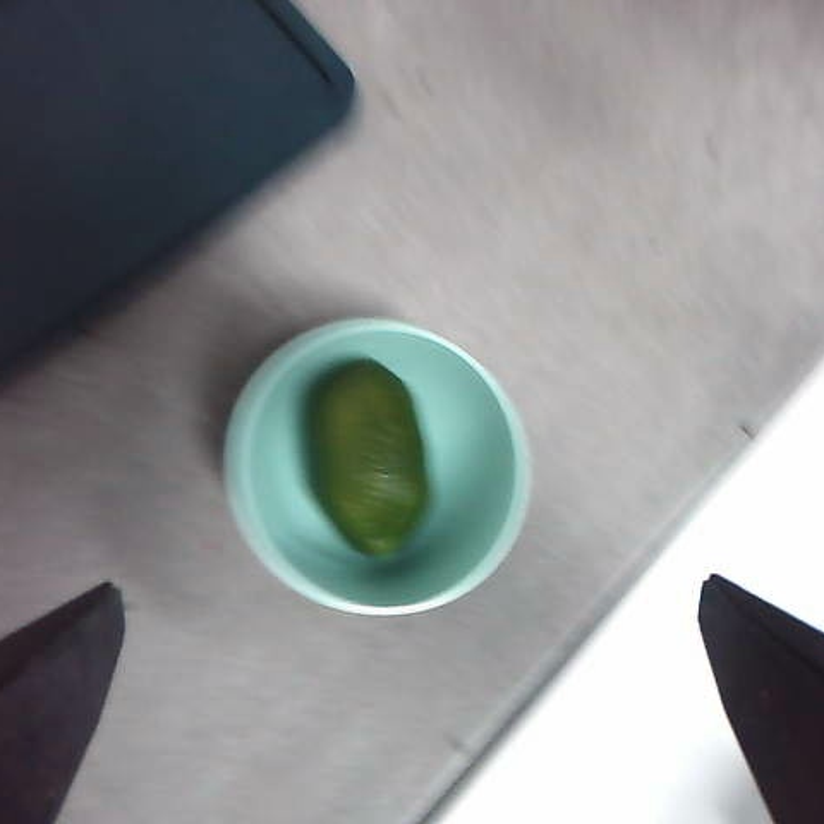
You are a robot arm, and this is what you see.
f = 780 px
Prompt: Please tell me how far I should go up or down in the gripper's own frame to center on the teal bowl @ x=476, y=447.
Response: You'd move 6.8 centimeters down.

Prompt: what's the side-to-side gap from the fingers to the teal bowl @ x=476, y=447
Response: Estimate: 2.7 centimeters right.

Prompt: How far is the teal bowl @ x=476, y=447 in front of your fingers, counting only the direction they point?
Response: That'd be 22.2 centimeters.

